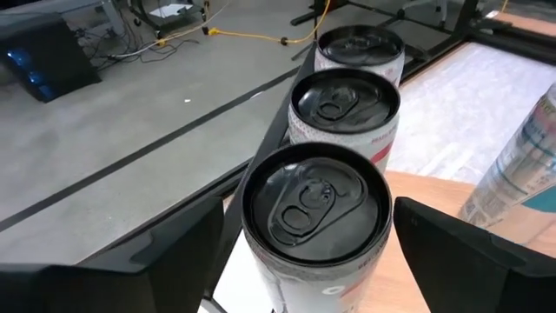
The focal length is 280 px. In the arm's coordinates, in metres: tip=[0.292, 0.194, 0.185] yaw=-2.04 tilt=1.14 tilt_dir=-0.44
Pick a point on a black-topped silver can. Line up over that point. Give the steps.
Black-topped silver can: at (317, 199)
Where the gripper would land: (306, 208)
Error right in the image ≈ 0.004 m
Error up in the image ≈ -0.001 m
Image right, in the arm's axes = (cos(yaw), sin(yaw)) = (cos(-2.04), sin(-2.04)) = (-0.452, -0.892)
Image up, in the arm's axes = (-sin(yaw), cos(yaw)) = (0.892, -0.452)
Move = error right × image right + error up × image up = 0.004 × (-0.452, -0.892) + (-0.001) × (0.892, -0.452) = (-0.003, -0.003) m
Goal = tip + move = (0.292, 0.194) + (-0.003, -0.003) = (0.289, 0.191) m
Length of the move = √((-0.003)² + (-0.003)²) = 0.004 m
Lined up already (within 0.02 m)? 0.004 < 0.02, so yes
